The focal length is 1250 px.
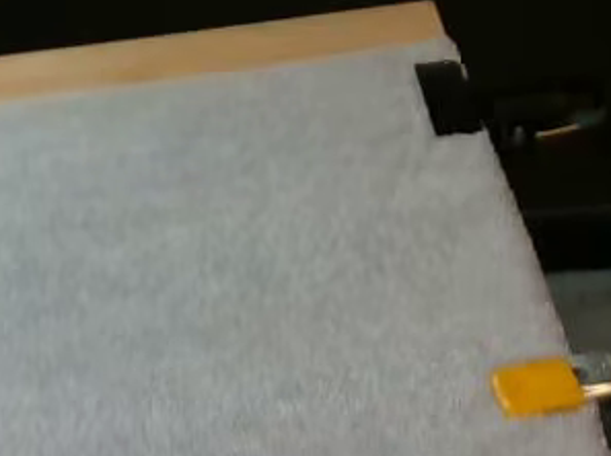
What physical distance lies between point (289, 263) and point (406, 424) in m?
0.123

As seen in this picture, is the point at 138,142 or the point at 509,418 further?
the point at 138,142

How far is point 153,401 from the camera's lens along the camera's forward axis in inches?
22.56

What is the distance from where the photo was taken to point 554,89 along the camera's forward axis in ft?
2.485

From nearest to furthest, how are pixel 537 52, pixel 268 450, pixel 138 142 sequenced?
pixel 268 450 → pixel 138 142 → pixel 537 52

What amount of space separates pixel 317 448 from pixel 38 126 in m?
0.312

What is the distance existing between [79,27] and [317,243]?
0.345m

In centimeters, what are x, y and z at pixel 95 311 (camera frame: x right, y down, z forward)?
(-10.6, 4.2, 62.4)

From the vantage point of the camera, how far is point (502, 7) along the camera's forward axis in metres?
1.262

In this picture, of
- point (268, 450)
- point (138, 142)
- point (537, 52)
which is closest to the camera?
point (268, 450)

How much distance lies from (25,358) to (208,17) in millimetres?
434

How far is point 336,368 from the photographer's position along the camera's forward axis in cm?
58.1

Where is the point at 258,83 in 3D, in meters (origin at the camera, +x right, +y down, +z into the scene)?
(-0.029, -0.088, 0.768)

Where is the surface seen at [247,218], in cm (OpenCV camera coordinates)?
(-3.1, -0.5, 67.0)

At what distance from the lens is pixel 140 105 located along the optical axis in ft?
2.498

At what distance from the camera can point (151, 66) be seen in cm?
79.1

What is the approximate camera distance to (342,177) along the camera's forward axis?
2.265 feet

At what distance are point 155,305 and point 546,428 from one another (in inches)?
7.92

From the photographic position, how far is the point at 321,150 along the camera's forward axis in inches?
28.01

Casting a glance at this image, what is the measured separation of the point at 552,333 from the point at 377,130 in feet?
0.597

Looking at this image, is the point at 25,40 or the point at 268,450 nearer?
the point at 268,450

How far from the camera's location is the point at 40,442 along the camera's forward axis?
1.835 ft
